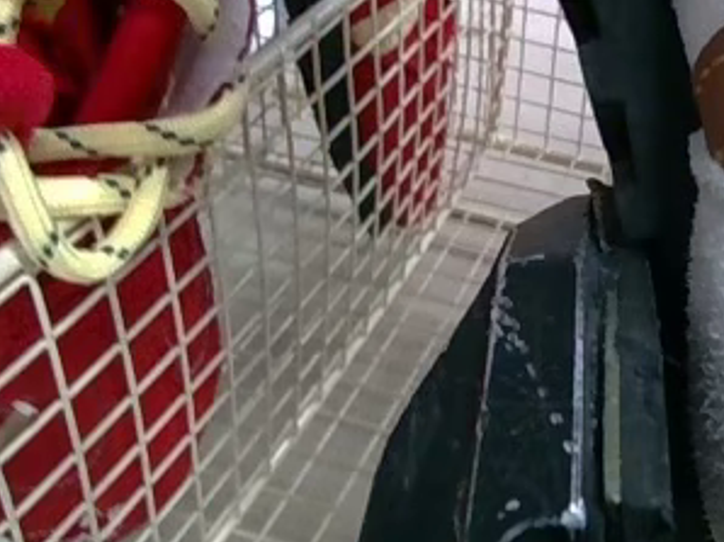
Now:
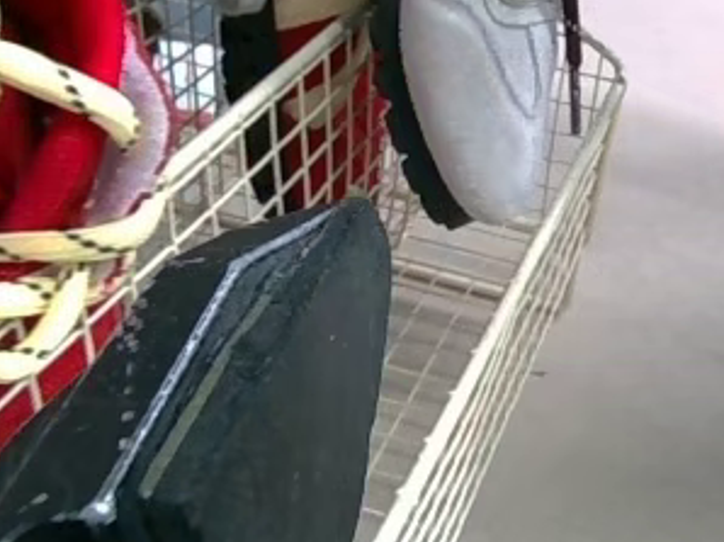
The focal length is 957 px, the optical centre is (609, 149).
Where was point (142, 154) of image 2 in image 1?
[222, 41]
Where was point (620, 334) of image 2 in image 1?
hidden
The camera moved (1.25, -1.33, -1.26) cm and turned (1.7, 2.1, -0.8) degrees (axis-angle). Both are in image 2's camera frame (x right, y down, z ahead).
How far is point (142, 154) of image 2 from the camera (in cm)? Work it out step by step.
In image 1: (222, 41)
Lens distortion: small
Corrected for the turn = (222, 41) rotated by (-1.7, -2.1, 0.8) degrees = (183, 63)
Disparity in y = 63 − 154 = -91 px
Pixels from centre = 63 − 149 = -86 px
Depth = (focal length × move down − pixels from centre × move ahead) ÷ disparity = (957 × (-1.33) − (-86) × (-1.26)) ÷ (-91) = (-1272.81 − 108.36) ÷ (-91) = -1381.17 ÷ (-91) = 15.2 cm
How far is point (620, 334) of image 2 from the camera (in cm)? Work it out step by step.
In image 1: hidden, so can't triangulate
Estimated depth ≈ 37.8 cm
